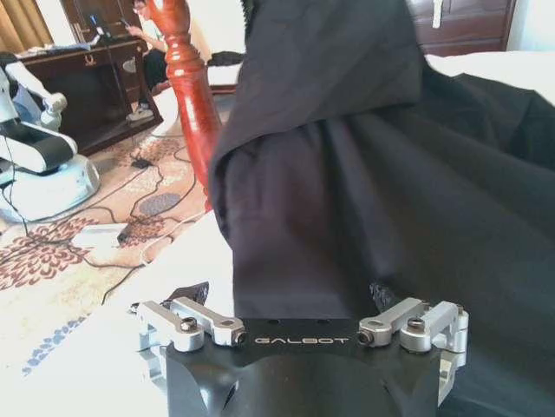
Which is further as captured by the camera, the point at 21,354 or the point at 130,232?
the point at 130,232

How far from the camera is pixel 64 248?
1.70 metres

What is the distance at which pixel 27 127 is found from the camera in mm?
2017

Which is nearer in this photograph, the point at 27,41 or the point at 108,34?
the point at 108,34

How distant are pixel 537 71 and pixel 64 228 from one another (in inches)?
87.40

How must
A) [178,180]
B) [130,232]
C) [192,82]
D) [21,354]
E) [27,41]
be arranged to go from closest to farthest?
1. [192,82]
2. [21,354]
3. [130,232]
4. [178,180]
5. [27,41]

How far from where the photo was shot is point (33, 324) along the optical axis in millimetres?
1290

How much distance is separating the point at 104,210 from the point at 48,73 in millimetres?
1345

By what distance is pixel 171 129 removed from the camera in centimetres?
325.5

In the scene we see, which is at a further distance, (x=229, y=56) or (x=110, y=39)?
(x=229, y=56)

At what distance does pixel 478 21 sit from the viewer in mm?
2425

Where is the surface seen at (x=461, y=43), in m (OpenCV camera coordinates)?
(1.424, -1.262, 2.533)

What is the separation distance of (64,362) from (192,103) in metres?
0.55

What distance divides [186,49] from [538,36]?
3.21 meters

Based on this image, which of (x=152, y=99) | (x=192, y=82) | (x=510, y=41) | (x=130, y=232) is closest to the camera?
(x=192, y=82)

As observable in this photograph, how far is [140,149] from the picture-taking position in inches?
111.86

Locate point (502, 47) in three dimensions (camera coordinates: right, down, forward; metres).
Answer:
(1.668, -1.191, 2.441)

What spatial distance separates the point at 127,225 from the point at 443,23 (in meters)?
2.63

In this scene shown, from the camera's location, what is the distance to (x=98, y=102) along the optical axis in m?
2.98

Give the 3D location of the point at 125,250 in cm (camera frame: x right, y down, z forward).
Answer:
(-71.2, 19.0, 163.1)

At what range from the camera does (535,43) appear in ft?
8.89

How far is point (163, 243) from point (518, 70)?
1.55 m

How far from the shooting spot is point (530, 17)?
8.693 ft
